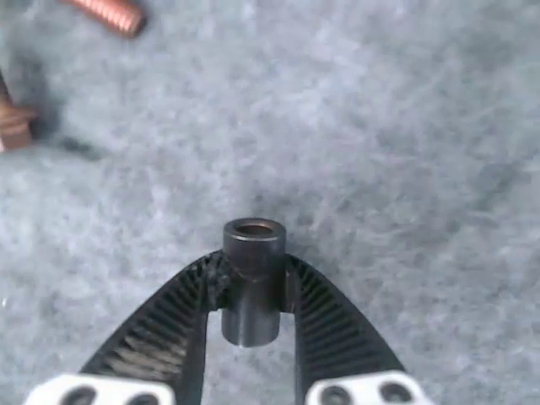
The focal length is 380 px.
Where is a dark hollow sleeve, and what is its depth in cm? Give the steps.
Position in the image: (254, 291)
Edge pixels: (253, 347), (255, 219)
Apparent size = sqrt((255 - 253)^2 + (347 - 219)^2) = 128 px
True size ≈ 3.8 cm
Depth = focal length * true size / apparent size = 380 * 3.8 / 128 = 11.3 cm
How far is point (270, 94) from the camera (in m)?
0.117
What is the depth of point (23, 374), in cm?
13.6
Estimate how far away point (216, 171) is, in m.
0.122
